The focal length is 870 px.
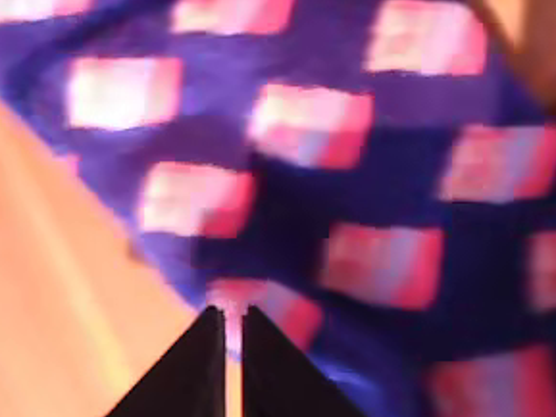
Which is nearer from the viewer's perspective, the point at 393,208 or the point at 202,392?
the point at 202,392

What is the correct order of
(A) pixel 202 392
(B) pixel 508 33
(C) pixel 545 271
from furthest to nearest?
(B) pixel 508 33 → (C) pixel 545 271 → (A) pixel 202 392

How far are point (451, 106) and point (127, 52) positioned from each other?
62 millimetres

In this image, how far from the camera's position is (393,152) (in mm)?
164

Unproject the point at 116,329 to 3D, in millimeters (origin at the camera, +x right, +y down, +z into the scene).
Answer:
(-42, 31, 227)

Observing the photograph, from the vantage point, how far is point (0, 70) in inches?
6.47

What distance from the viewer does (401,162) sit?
0.16m

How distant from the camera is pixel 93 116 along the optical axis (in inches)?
6.59

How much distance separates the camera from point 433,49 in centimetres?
16.5

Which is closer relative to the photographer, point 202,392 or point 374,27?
point 202,392

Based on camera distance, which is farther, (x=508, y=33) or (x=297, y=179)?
(x=508, y=33)

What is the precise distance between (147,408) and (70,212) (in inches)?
5.55

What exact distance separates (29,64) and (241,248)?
0.05 m

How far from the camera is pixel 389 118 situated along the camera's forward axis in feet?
0.54

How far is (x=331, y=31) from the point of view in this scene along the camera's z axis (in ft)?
0.54

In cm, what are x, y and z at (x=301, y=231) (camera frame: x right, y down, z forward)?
(0.4, 0.4, 16.5)

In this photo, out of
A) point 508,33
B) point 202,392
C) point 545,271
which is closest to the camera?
point 202,392

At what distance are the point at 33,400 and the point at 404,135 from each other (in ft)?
0.44

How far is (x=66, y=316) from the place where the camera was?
0.23m

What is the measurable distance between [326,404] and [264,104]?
76 millimetres

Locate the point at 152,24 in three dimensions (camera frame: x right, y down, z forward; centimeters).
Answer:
(-2.4, -3.5, 16.4)

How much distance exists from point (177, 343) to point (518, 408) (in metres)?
0.07

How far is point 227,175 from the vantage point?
16.6cm
